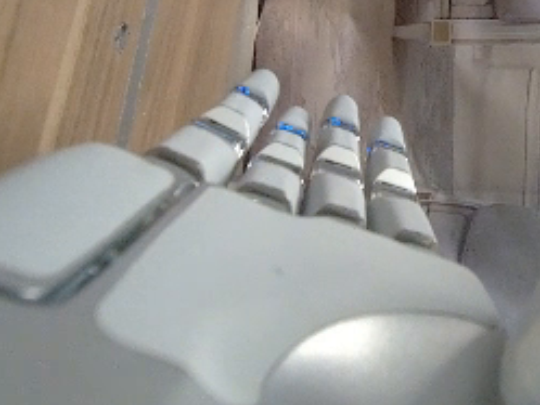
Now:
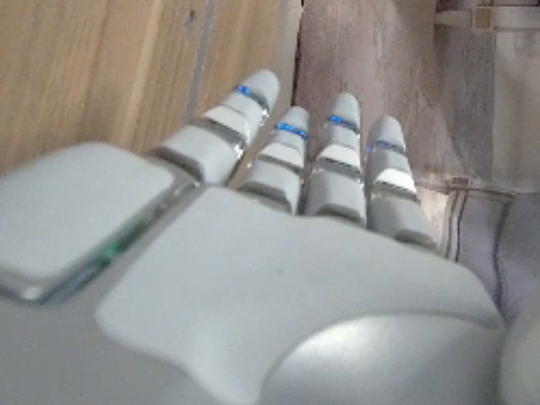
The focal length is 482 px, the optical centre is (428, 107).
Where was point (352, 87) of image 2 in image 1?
[309, 104]
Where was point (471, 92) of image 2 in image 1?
[430, 105]
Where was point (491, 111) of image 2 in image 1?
[450, 124]
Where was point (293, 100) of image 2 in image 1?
hidden
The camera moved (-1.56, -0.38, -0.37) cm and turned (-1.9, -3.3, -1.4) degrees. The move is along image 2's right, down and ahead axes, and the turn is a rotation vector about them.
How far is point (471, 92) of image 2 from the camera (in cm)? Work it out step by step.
In image 1: (430, 105)
Lens distortion: small
Corrected for the turn = (430, 105) rotated by (1.9, 3.3, 1.4) degrees = (458, 89)
Parallax in x = 458 - 471 = -13 px
Pixels from centre = 458 - 428 = 30 px
Depth = (focal length × move right - pixels from centre × move ahead) / parallax = (482 × (-1.56) - 30 × (-0.37)) / (-13) = (-751.92 - (-11.1)) / (-13) = -740.82 / (-13) = 57.0 cm
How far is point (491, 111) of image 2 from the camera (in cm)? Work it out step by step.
In image 1: (450, 124)
Lens distortion: small
Corrected for the turn = (450, 124) rotated by (1.9, 3.3, 1.4) degrees = (478, 109)
Parallax in x = 478 - 491 = -13 px
Pixels from centre = 478 - 428 = 50 px
Depth = (focal length × move right - pixels from centre × move ahead) / parallax = (482 × (-1.56) - 50 × (-0.37)) / (-13) = (-751.92 - (-18.5)) / (-13) = -733.42 / (-13) = 56.4 cm
